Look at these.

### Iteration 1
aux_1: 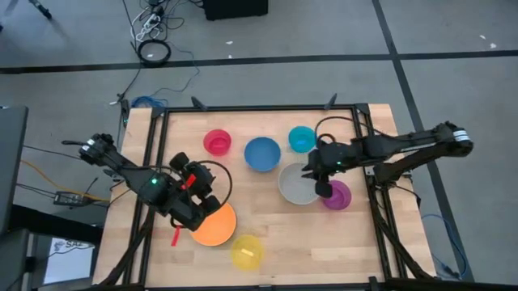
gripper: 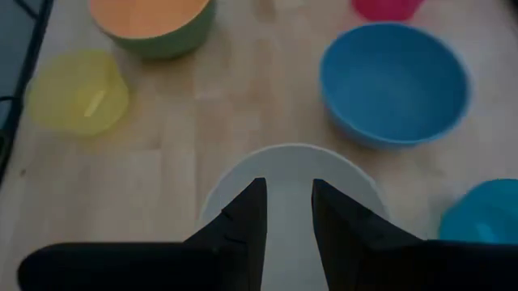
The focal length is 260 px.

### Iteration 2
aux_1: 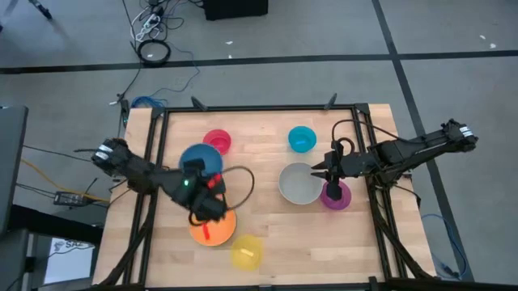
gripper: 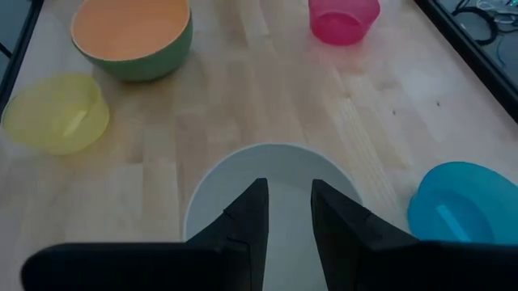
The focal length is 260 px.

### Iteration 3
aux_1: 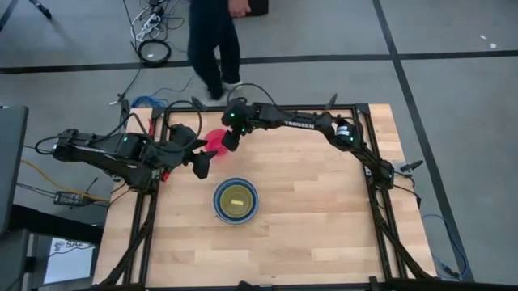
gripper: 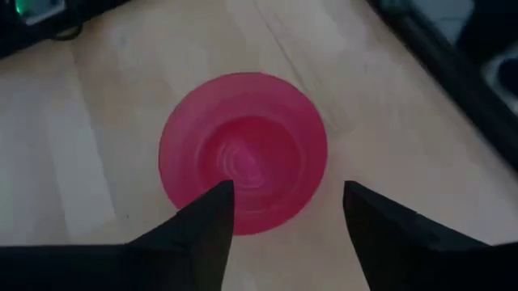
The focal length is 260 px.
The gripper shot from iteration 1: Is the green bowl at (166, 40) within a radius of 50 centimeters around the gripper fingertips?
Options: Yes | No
Yes

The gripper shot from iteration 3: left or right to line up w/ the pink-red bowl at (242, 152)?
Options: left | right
left

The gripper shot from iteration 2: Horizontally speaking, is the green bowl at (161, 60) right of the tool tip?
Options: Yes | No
No

